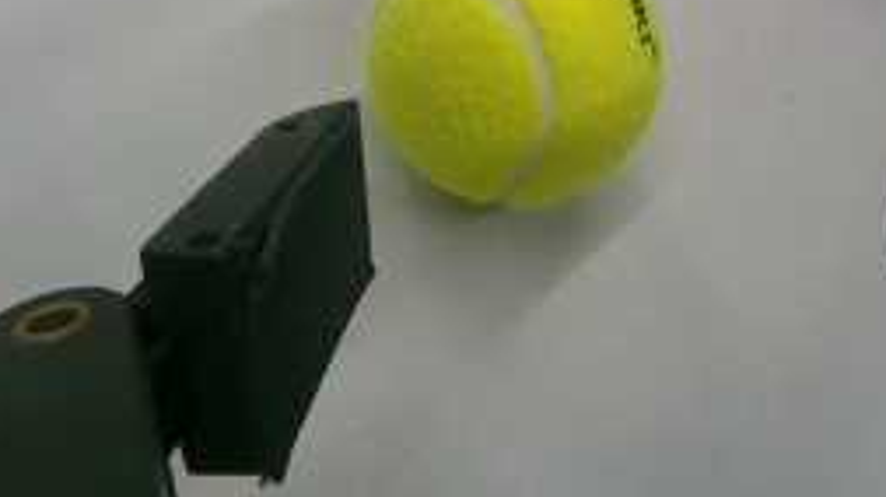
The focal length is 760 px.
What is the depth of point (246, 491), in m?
0.15
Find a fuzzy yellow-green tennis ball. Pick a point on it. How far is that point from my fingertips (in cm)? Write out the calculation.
Where the fingertips would meet: at (624, 153), depth ~ 11.2 cm
Fuzzy yellow-green tennis ball: at (513, 50), depth ~ 14.4 cm
Forward = object depth - fingertip depth = 14.4 - 11.2 = 3.2 cm
Right of the fingertips ~ -1.8 cm
Down from the fingertips ~ -1.9 cm
Straight-line distance = sqrt(forward**2 + right**2 + down**2) = sqrt(3.2**2 + (-1.8)**2 + (-1.9)**2) = 4.1 cm
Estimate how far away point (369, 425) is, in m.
0.16
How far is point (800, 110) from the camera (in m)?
0.24
